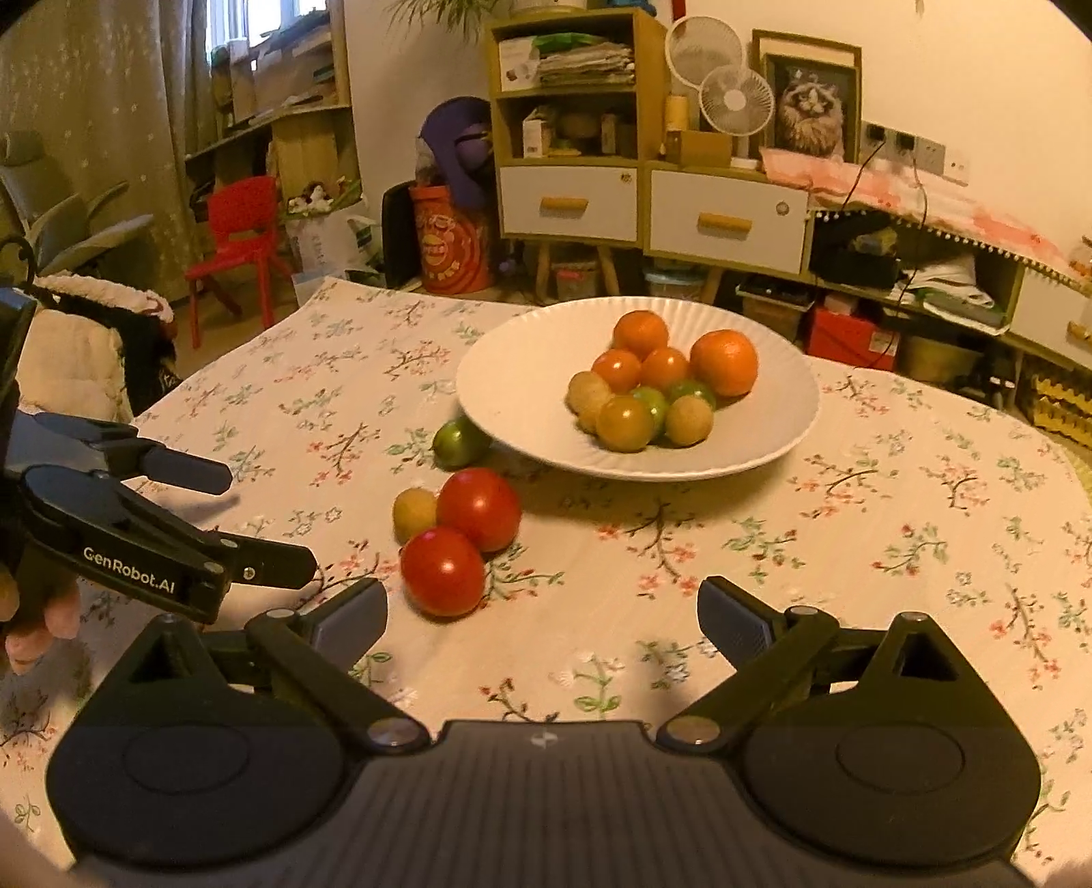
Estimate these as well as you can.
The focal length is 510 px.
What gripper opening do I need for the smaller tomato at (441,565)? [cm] 3.3 cm
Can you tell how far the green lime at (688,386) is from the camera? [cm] 27.8 cm
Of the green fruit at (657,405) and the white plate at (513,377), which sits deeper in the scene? the white plate
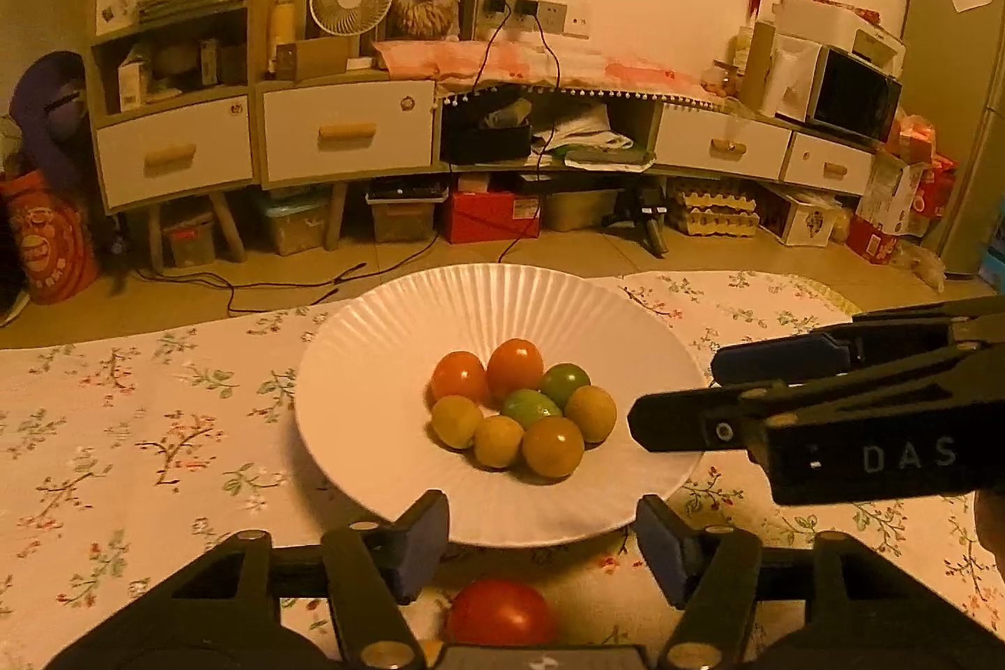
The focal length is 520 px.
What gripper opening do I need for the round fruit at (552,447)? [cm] 2.8 cm
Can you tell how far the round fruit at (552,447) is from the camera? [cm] 22.8 cm
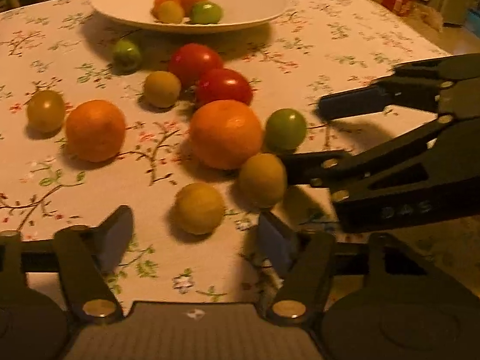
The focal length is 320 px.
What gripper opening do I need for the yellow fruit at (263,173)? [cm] 2.8 cm
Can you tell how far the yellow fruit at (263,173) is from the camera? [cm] 16.4 cm
